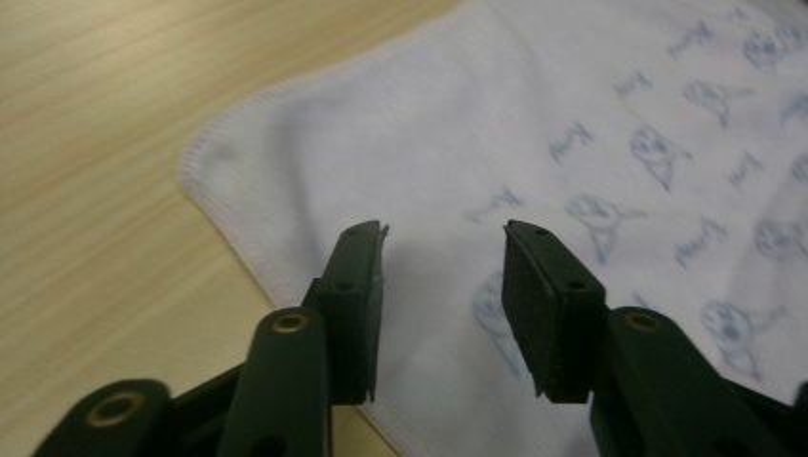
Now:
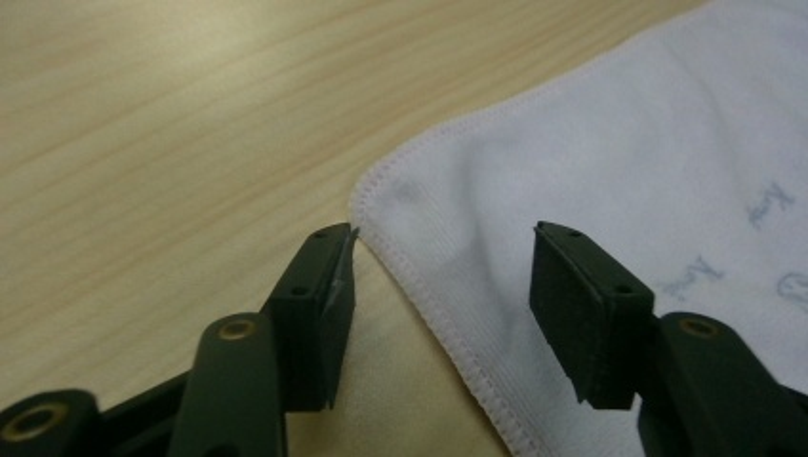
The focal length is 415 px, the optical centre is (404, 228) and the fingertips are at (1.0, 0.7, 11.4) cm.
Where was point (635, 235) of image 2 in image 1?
[450, 175]
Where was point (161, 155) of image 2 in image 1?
out of view
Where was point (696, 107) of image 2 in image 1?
[515, 62]
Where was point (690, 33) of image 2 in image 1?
out of view
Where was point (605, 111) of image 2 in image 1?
[430, 69]
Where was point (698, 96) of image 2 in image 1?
[518, 52]
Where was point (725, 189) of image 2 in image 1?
[533, 130]
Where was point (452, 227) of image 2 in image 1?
[272, 180]
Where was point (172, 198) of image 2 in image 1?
out of view
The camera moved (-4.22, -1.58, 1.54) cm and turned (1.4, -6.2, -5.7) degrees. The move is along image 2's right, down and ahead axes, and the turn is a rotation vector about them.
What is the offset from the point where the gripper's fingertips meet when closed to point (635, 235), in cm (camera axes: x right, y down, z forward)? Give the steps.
In image 1: (450, 175)
Lens distortion: small
Corrected for the turn = (450, 175) rotated by (-1.4, 6.2, 5.7) degrees = (501, 192)
Disparity in x = 501 - 635 = -134 px
Pixels from centre = 501 - 404 = 97 px
Depth = (focal length * move right - pixels from centre * move ahead) / disparity = (415 * (-4.22) - 97 * 1.54) / (-134) = (-1751.3 - 149.38) / (-134) = -1900.68 / (-134) = 14.2 cm
Right of the camera = (x - centre x) * depth / focal length = (635 - 404) * 14.2 / 415 = 7.9 cm
Down from the camera = (y - centre y) * depth / focal length = (235 - 228) * 14.2 / 415 = 0.2 cm
Offset = (right, down, depth) - fingertips = (7.9, 0.2, 14.2) - (1.0, 0.7, 11.4) = (6.9, -0.5, 2.8) cm
Between the fingers? no
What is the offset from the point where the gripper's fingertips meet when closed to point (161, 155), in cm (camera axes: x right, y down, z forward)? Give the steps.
In image 1: out of view, so can't triangulate
Depth: about 12.6 cm
Right of the camera = (x - centre x) * depth / focal length = (161 - 404) * 12.6 / 415 = -7.4 cm
Down from the camera = (y - centre y) * depth / focal length = (155 - 228) * 12.6 / 415 = -2.2 cm
Offset = (right, down, depth) - fingertips = (-7.4, -2.2, 12.6) - (1.0, 0.7, 11.4) = (-8.4, -2.9, 1.2) cm
Between the fingers? no
